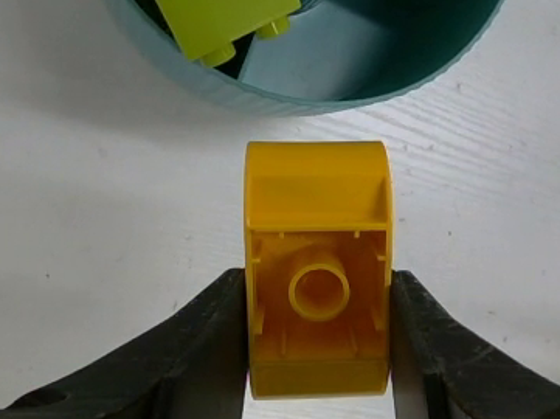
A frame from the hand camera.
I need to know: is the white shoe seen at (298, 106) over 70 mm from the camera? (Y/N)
Can't see any white shoe.
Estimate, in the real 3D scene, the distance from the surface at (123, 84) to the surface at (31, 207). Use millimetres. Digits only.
63
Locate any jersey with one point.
Jersey not found.
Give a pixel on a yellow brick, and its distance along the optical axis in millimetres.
(317, 242), 138 mm
